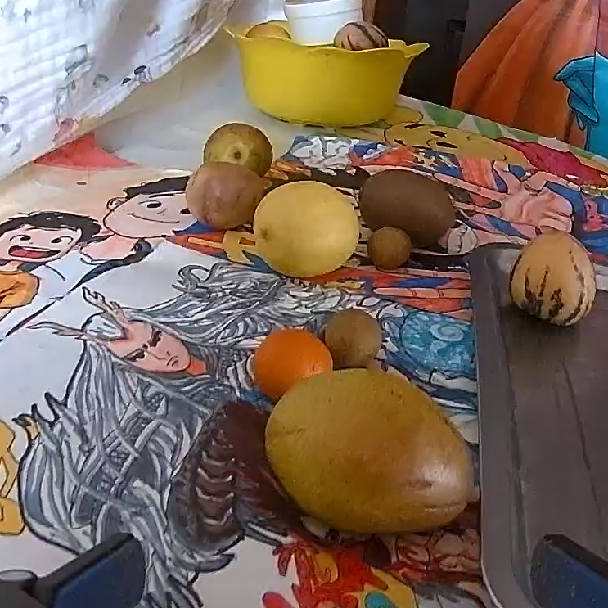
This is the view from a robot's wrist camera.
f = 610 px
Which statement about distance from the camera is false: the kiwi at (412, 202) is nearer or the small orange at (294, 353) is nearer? the kiwi is nearer
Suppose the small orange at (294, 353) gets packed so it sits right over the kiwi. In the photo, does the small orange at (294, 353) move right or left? right
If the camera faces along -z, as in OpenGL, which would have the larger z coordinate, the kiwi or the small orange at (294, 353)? the small orange
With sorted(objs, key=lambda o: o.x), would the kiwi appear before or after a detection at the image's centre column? after
